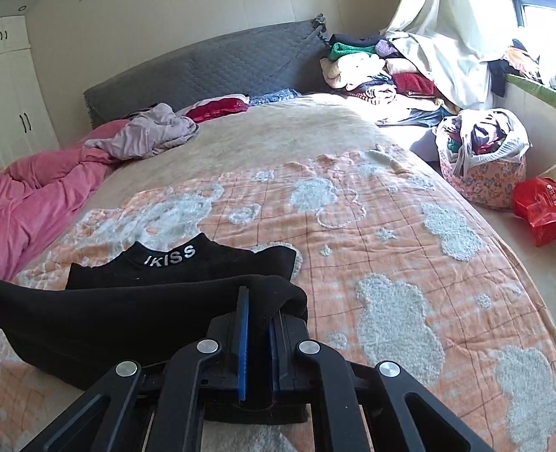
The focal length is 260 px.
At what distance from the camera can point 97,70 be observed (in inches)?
66.73

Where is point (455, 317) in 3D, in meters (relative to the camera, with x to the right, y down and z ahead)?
(0.196, 0.097, 0.225)

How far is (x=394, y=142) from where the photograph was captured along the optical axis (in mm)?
679

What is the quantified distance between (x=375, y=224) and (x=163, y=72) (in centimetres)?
209.6

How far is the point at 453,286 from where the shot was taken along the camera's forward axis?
0.257 m

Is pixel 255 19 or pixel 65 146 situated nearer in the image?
pixel 255 19

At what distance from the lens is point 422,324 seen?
9.09 inches

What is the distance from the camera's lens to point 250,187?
0.581m

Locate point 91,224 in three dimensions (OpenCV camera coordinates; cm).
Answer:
(-48.9, -0.5, 56.1)

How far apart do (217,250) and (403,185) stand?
36.1 cm

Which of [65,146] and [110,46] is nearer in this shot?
[110,46]

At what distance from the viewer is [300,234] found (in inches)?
15.77

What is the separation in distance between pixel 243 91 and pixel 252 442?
2.027 m

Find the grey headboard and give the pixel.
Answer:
(208, 63)

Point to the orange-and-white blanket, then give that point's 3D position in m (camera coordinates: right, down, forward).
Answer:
(408, 258), at (0.173, 0.042, 0.314)

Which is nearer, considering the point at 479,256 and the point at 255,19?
the point at 479,256

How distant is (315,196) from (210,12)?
2.134 meters

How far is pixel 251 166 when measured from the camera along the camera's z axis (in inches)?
27.40

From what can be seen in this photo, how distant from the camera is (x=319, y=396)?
0.057 meters
